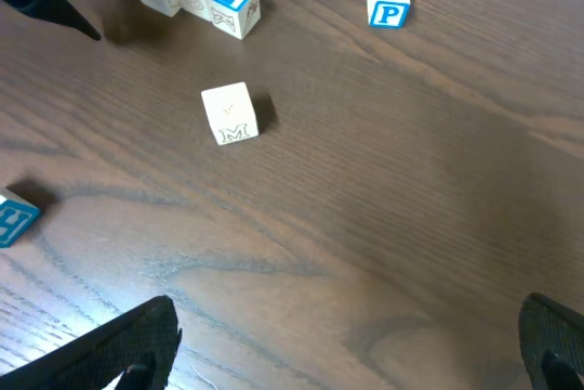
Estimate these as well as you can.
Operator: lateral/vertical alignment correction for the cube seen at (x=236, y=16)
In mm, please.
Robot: Correction is 82 mm left and 83 mm up.
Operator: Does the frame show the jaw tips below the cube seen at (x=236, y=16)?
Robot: Yes.
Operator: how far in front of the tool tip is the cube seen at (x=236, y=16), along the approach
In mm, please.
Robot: I'd say 224 mm.
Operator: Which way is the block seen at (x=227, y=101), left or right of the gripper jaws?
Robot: I'd say left.
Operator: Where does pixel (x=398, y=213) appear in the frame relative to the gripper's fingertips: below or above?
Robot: Pixel (x=398, y=213) appears above the gripper's fingertips in the frame.
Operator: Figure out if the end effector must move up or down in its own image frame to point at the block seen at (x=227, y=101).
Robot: Needs to go up.
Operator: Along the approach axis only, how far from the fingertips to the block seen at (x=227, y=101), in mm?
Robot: Roughly 171 mm ahead of the tips.
